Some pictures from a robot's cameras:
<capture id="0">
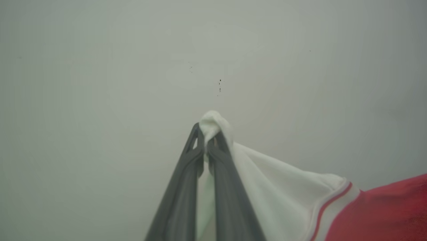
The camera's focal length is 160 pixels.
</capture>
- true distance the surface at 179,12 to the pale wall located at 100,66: 12 inches.
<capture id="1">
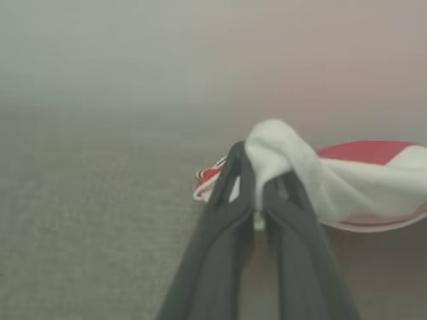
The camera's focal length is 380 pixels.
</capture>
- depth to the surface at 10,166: 11 inches.
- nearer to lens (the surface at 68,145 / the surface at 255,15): The surface at 68,145.
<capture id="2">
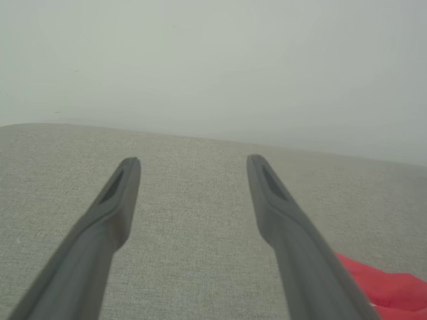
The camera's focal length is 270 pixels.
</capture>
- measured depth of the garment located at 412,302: 10 inches.
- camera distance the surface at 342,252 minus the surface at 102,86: -13 inches.
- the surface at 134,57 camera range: 23 inches.
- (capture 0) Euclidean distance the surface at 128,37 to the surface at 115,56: 3 inches.
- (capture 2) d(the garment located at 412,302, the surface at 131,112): 24 inches.
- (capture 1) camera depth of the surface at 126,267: 9 inches.
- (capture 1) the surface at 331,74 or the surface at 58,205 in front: The surface at 58,205.
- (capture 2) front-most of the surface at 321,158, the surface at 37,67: The surface at 321,158.
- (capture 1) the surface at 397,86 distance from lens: 16 inches.
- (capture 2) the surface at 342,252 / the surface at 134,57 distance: 21 inches.
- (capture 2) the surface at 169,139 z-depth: 19 inches.
